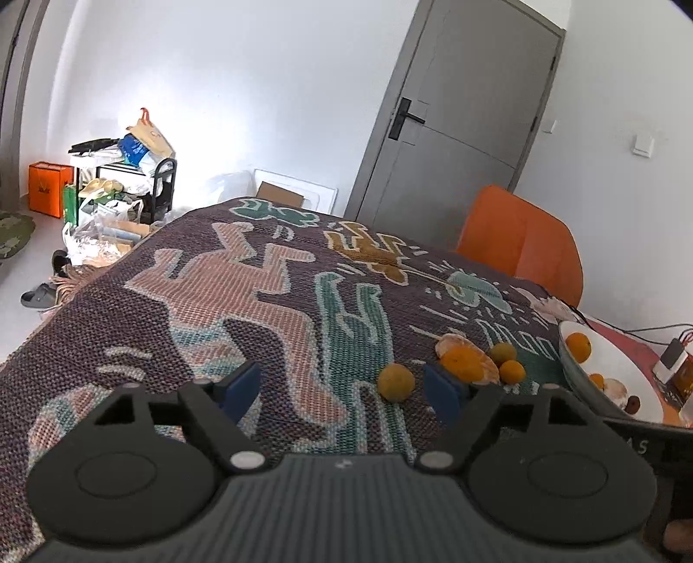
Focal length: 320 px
**Question:** Depth to the spot at pixel (144, 212), please. Measure in m.
**Answer:** 1.446

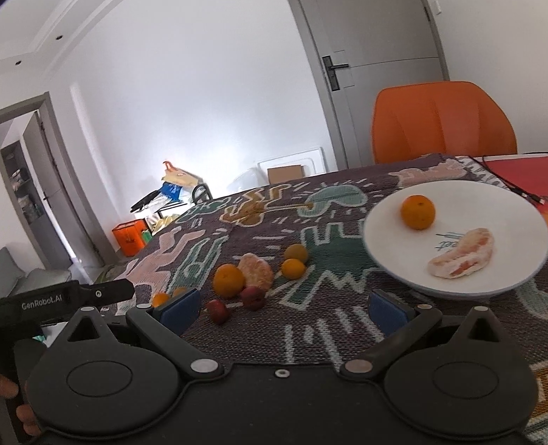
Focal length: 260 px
**Question:** Depth to the spot at pixel (109, 147), please. Measure in m.
**Answer:** 2.099

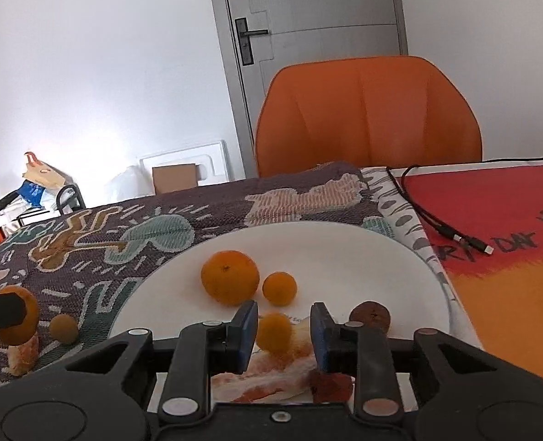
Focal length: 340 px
**Question:** Depth to the spot at pixel (476, 300), please. Measure in m.
**Answer:** 0.221

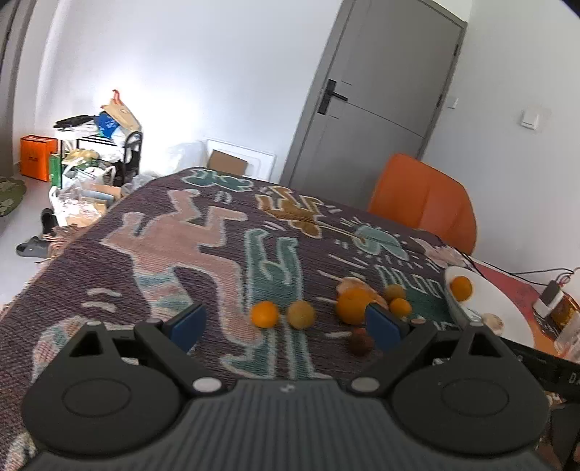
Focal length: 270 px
**Question:** Depth to the spot at pixel (217, 132), please. Measure in m.
**Answer:** 1.606

